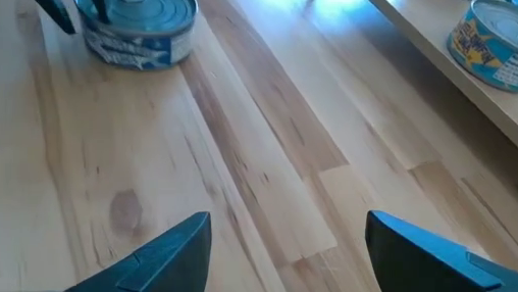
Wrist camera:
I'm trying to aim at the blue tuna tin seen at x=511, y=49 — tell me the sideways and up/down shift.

right 6.8 inches; up 2.1 inches

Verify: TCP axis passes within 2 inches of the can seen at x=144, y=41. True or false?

false

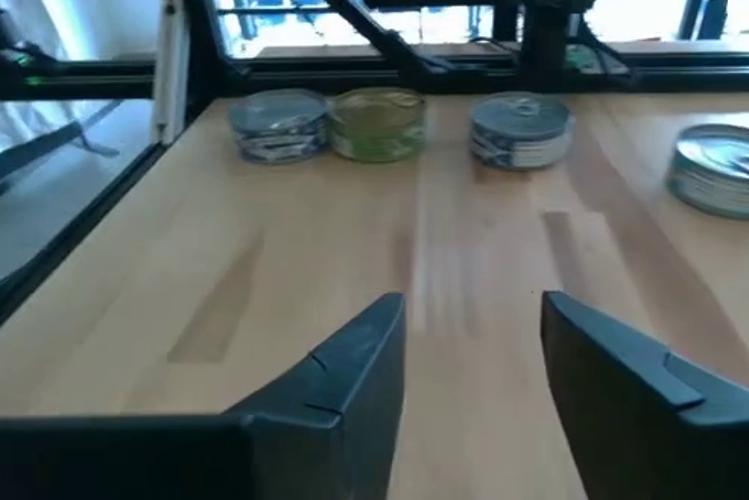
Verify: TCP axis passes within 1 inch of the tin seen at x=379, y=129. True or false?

false

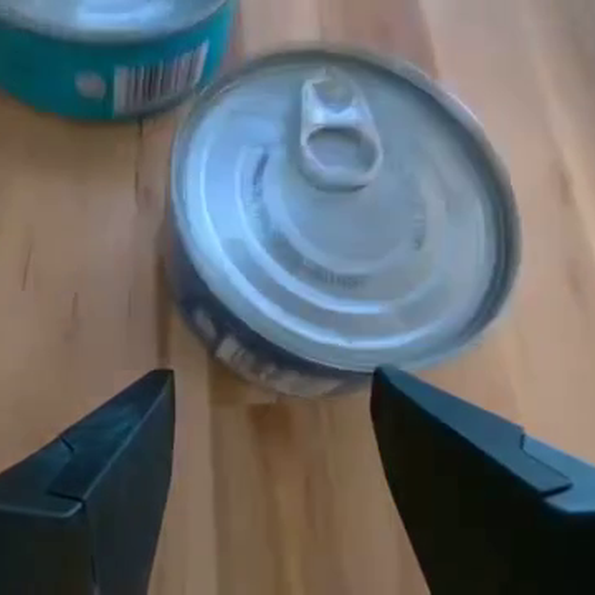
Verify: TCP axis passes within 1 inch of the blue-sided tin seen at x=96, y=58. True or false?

false

